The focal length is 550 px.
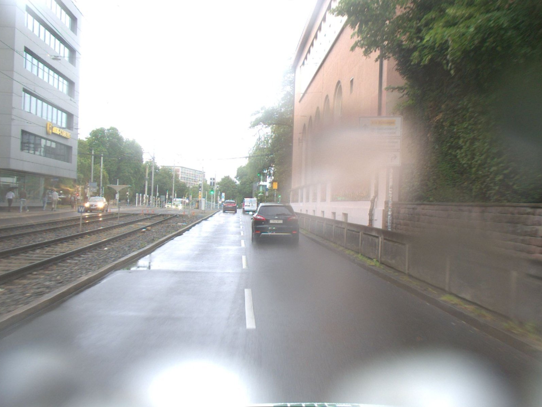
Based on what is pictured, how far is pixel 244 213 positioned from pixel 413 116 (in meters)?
47.5

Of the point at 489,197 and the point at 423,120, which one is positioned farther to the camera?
the point at 423,120

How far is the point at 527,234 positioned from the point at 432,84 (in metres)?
6.55

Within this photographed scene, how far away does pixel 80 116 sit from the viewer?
185 ft

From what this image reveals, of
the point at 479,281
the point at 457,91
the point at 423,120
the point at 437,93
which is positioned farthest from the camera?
the point at 423,120

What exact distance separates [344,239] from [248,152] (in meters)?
61.3

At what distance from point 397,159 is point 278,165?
48091 mm

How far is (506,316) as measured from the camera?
672 centimetres

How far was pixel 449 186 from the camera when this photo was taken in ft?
49.2

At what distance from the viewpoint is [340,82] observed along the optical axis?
31.1 m

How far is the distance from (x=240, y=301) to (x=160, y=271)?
13.1 feet

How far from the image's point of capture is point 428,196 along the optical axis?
17178 millimetres

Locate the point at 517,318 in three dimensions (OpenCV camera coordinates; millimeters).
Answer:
(2870, 1277, 6300)

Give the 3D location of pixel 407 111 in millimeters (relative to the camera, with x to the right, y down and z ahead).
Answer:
(5297, -3396, 21001)

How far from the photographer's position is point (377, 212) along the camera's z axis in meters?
21.2

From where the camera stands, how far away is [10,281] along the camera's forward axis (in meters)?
9.84

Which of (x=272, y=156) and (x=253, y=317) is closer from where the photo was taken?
(x=253, y=317)

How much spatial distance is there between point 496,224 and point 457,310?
4557mm

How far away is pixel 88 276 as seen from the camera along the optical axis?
33.7 ft

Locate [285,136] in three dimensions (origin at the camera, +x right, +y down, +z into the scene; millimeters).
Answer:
(1696, -7305, 62633)

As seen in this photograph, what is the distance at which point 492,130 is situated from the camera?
1376 cm

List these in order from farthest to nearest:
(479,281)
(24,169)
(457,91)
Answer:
(24,169)
(457,91)
(479,281)
